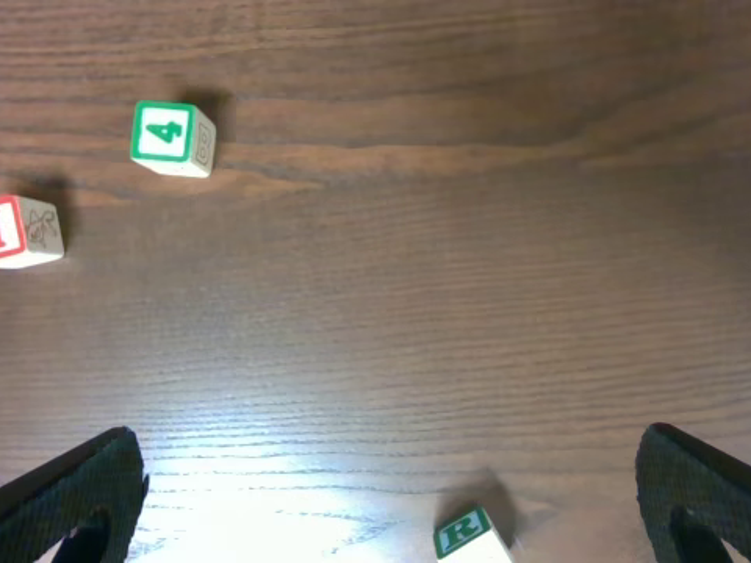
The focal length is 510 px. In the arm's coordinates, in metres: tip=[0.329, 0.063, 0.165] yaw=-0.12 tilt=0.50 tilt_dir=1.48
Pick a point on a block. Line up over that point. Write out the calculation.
Block: at (8, 224)
Going straight down, the gripper lands at: (388, 367)
Offset right in the picture ≈ -0.185 m
Offset up in the picture ≈ 0.069 m
Picture right, in the arm's axes = (cos(yaw), sin(yaw)) = (cos(-0.12), sin(-0.12)) = (0.993, -0.120)
Picture up, in the arm's axes = (-sin(yaw), cos(yaw)) = (0.120, 0.993)
Move = offset right × picture right + offset up × picture up = -0.185 × (0.993, -0.120) + 0.069 × (0.120, 0.993) = (-0.175, 0.091) m
New position = tip + move = (0.329, 0.063) + (-0.175, 0.091) = (0.154, 0.154) m
Distance to move = √((-0.175)² + 0.091²) = 0.197 m
Lined up before moving (within 0.02 m)? 0.197 ≥ 0.02, so no
